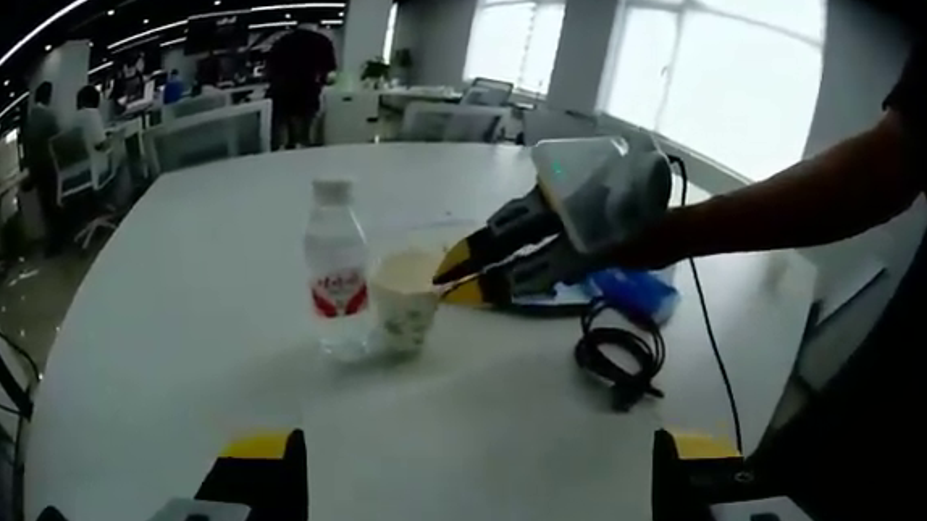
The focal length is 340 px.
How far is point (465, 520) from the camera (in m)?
0.210
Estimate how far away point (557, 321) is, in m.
0.417
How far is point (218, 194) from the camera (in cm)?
58.7
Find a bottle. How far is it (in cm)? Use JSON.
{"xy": [335, 241], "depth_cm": 24.7}
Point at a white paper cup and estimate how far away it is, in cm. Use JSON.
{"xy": [402, 291], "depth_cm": 30.2}
